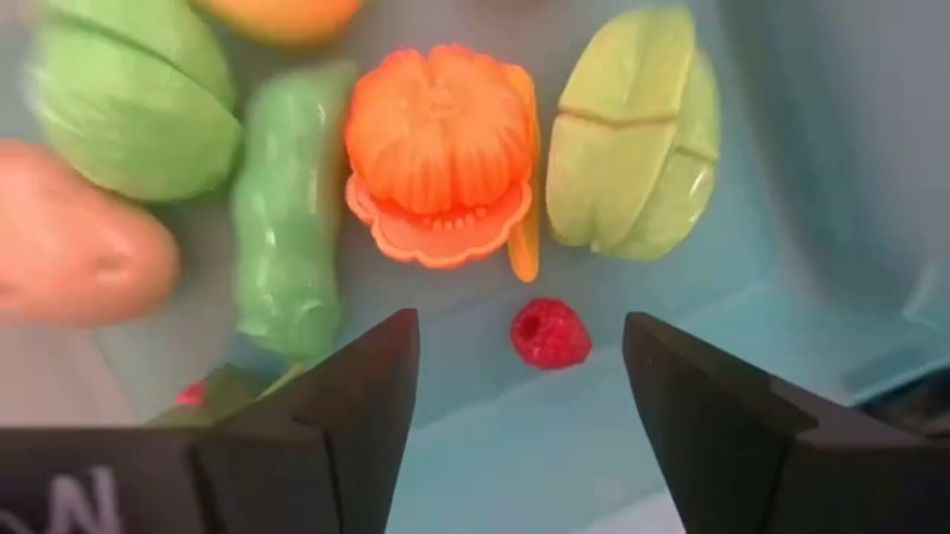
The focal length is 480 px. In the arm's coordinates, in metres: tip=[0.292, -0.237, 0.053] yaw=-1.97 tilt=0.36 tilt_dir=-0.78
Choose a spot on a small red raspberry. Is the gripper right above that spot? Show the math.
Small red raspberry: pixel (549, 334)
Going straight down, the gripper lands at: (479, 311)
Error right in the picture ≈ 0.021 m
Error up in the picture ≈ -0.006 m
Picture right, in the arm's axes = (cos(yaw), sin(yaw)) = (cos(-1.97), sin(-1.97)) = (-0.389, -0.921)
Picture up, in the arm's axes = (-sin(yaw), cos(yaw)) = (0.921, -0.389)
Move = error right * picture right + error up * picture up = 0.021 * (-0.389, -0.921) + (-0.006) * (0.921, -0.389) = (-0.014, -0.017) m
Goal = tip + move = (0.292, -0.237) + (-0.014, -0.017) = (0.278, -0.254) m
Length of the move = sqrt((-0.014)^2 + (-0.017)^2) = 0.022 m
Lined up (within 0.02 m)? 0.022 >= 0.02, so no
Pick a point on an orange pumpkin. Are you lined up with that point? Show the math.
Orange pumpkin: pixel (441, 149)
Going straight down, the gripper lands at: (479, 311)
Error right in the picture ≈ -0.016 m
Error up in the picture ≈ 0.048 m
Picture right, in the arm's axes = (cos(yaw), sin(yaw)) = (cos(-1.97), sin(-1.97)) = (-0.389, -0.921)
Picture up, in the arm's axes = (-sin(yaw), cos(yaw)) = (0.921, -0.389)
Move = error right * picture right + error up * picture up = -0.016 * (-0.389, -0.921) + 0.048 * (0.921, -0.389) = (0.050, -0.004) m
Goal = tip + move = (0.292, -0.237) + (0.050, -0.004) = (0.342, -0.241) m
Length of the move = sqrt(0.050^2 + (-0.004)^2) = 0.050 m
Lined up (within 0.02 m)? 0.050 >= 0.02, so no
